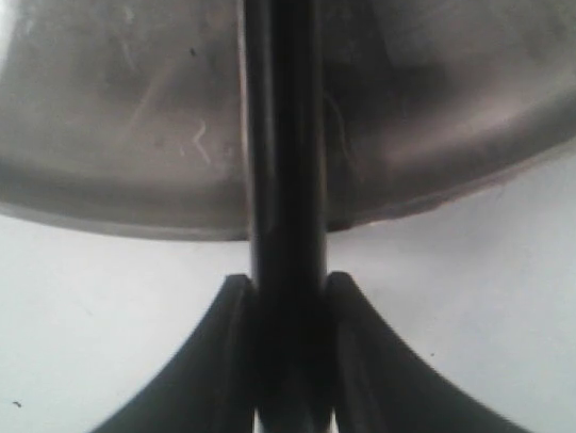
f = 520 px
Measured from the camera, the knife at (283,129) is 0.10 metres away.
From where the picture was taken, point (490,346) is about 0.16 metres away.
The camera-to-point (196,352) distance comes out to 0.08 metres.
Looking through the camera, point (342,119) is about 0.12 metres away.
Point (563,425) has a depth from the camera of 0.17 metres.
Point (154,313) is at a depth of 0.16 metres.
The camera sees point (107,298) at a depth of 0.16 metres.
